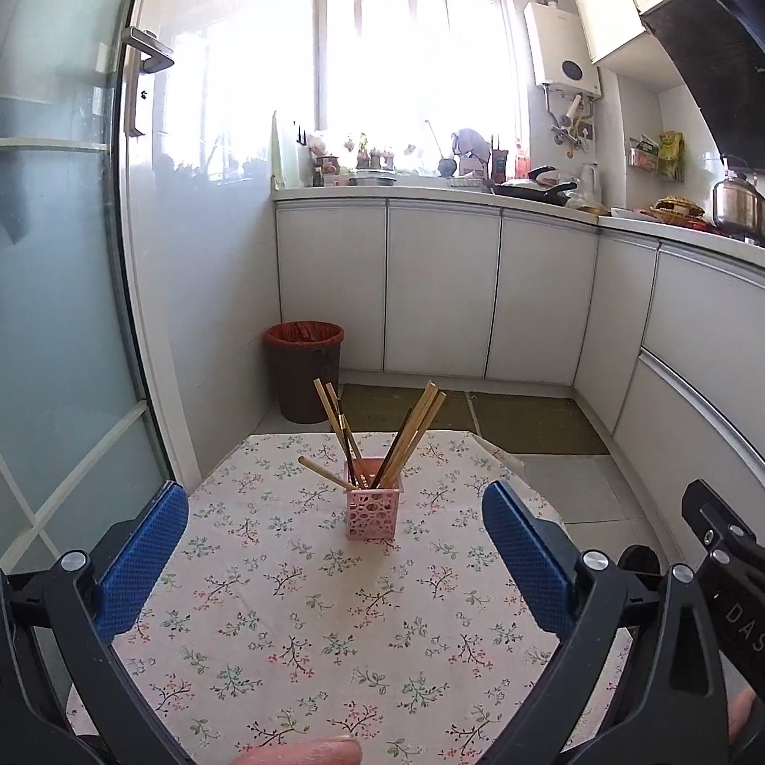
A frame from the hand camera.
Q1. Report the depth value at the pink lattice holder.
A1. 0.455 m

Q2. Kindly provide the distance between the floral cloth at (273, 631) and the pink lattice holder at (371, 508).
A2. 0.203 m

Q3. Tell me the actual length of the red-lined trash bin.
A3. 0.363 m

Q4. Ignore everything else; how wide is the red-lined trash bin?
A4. 0.223 m

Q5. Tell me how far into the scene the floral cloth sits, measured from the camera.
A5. 0.348 m

